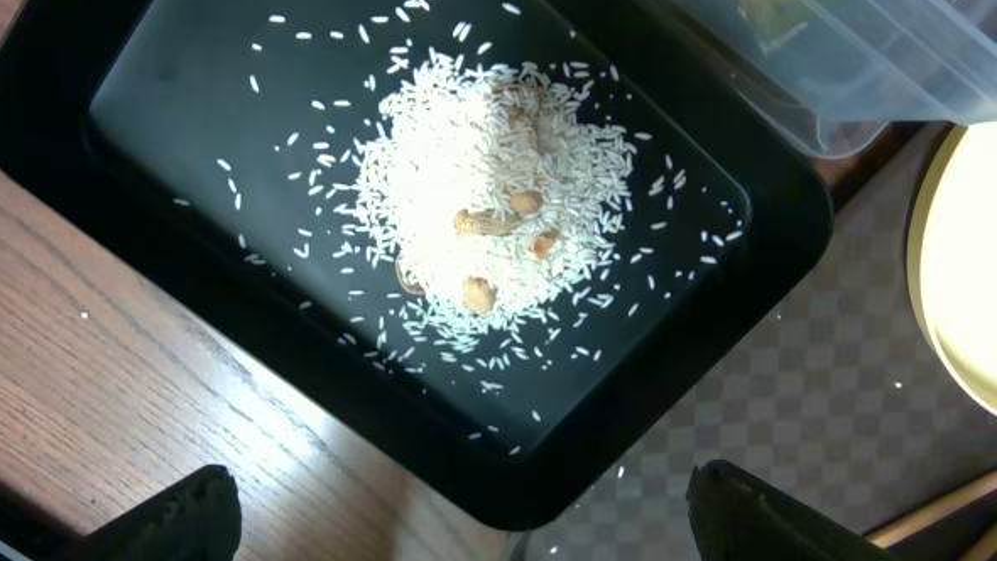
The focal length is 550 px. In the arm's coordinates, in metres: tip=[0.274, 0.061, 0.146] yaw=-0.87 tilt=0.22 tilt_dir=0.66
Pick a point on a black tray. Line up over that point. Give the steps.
Black tray: pixel (108, 144)
Where the gripper would land: (455, 293)
Gap right in the image ~ -0.148 m
Gap up in the image ~ 0.062 m
Image right, in the arm's axes = (cos(yaw), sin(yaw)) = (cos(-0.87), sin(-0.87)) = (0.645, -0.764)
Image up, in the arm's axes = (-sin(yaw), cos(yaw)) = (0.764, 0.645)
Move = gap right * image right + gap up * image up = -0.148 * (0.645, -0.764) + 0.062 * (0.764, 0.645) = (-0.048, 0.153) m
New position = tip + move = (0.274, 0.061) + (-0.048, 0.153) = (0.226, 0.214) m
Distance to move = sqrt((-0.048)**2 + 0.153**2) = 0.160 m
Lined up already (within 0.02 m)? 0.160 >= 0.02, so no
